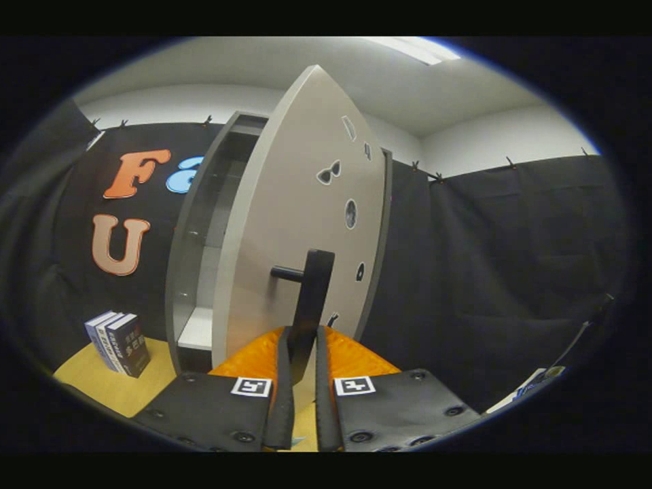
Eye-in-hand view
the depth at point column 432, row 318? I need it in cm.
~118.3cm
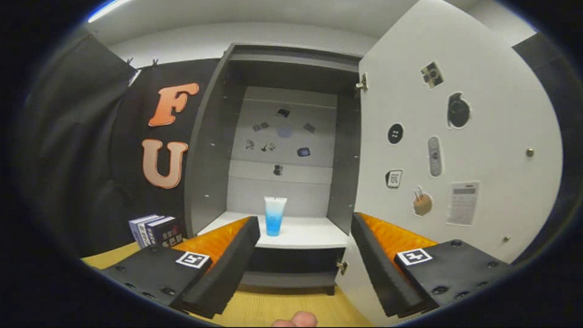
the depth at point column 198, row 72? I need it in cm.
~101.3cm
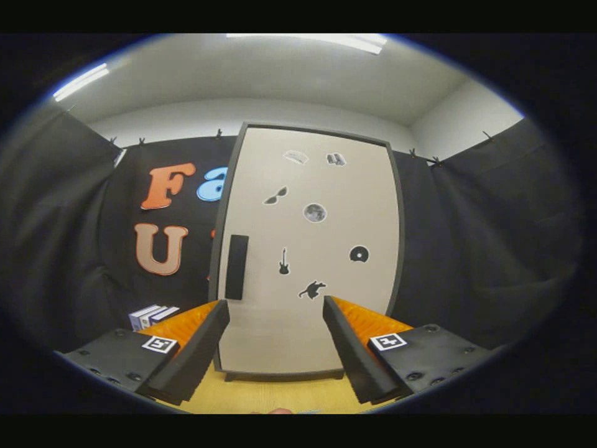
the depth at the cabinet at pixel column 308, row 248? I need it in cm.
~41.5cm
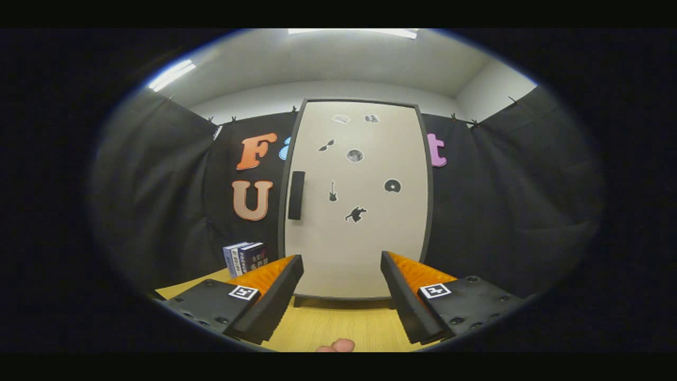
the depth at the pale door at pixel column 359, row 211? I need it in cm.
~45.7cm
